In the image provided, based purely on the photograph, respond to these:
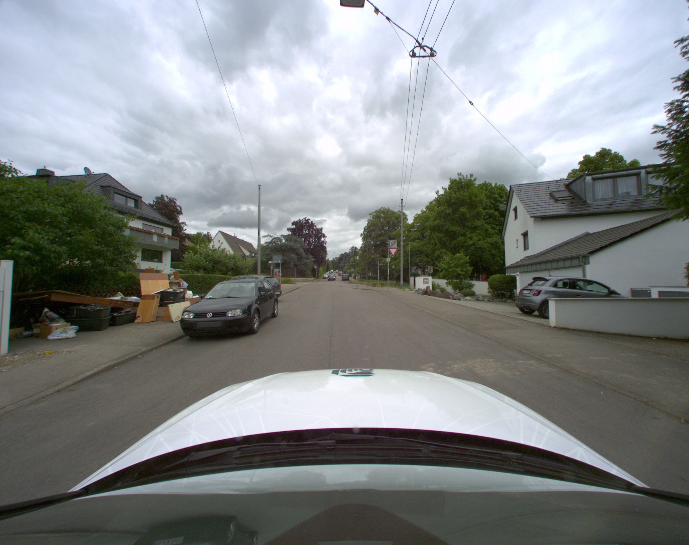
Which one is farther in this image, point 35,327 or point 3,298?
point 35,327

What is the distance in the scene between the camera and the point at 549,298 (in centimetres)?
713

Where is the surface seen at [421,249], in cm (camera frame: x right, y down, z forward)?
(1191, -351, 4250)

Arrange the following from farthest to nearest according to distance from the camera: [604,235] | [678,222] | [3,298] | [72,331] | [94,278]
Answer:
[604,235] → [94,278] → [72,331] → [3,298] → [678,222]

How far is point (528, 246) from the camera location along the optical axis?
18710 mm

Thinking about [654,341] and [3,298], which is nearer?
[3,298]

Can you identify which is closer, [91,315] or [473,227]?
[91,315]

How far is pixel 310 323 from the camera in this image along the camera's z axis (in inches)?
305

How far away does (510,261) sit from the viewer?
75.7ft

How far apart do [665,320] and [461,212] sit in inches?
934

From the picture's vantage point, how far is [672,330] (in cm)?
714

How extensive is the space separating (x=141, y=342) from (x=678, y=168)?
10305mm

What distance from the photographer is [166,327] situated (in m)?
7.35

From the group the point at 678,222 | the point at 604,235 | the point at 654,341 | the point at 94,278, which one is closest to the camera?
the point at 678,222

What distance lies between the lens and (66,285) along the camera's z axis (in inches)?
290

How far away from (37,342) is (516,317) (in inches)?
492

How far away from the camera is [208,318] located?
5759mm

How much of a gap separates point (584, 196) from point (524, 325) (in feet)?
50.2

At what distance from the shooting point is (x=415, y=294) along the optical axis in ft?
58.5

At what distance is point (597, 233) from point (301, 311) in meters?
16.8

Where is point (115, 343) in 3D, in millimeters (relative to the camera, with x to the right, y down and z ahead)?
(-5145, 1568, 5672)

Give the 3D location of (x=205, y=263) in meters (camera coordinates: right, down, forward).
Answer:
(-13.29, -0.73, 23.80)

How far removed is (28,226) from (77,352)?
2846 mm
